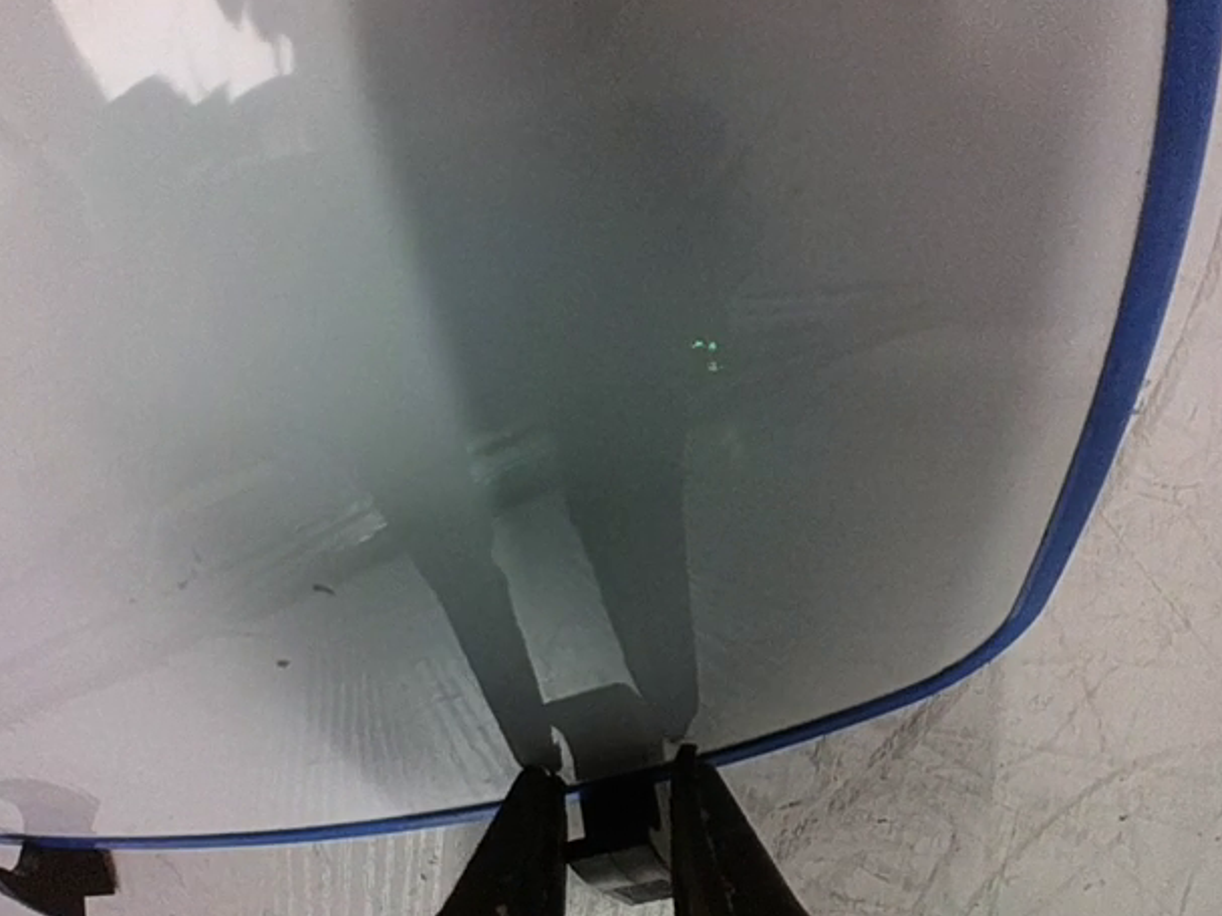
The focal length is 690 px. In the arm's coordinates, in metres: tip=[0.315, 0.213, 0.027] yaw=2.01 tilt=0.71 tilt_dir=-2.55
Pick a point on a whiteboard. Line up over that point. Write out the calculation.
Whiteboard: at (590, 264)
Going straight down, the gripper lands at: (633, 784)
Error right in the image ≈ 0.005 m (measured parallel to the ground, though from here the point appears left of the landing spot)
Error up in the image ≈ 0.052 m
Image right, in the arm's axes = (cos(yaw), sin(yaw)) = (cos(2.01), sin(2.01)) = (-0.425, 0.905)
Image up, in the arm's axes = (-sin(yaw), cos(yaw)) = (-0.905, -0.425)
Move = error right × image right + error up × image up = 0.005 × (-0.425, 0.905) + 0.052 × (-0.905, -0.425) = (-0.049, -0.018) m
Goal = tip + move = (0.315, 0.213) + (-0.049, -0.018) = (0.266, 0.195) m
Length of the move = √((-0.049)² + (-0.018)²) = 0.052 m
Lined up already (within 0.02 m)? 0.052 ≥ 0.02, so no
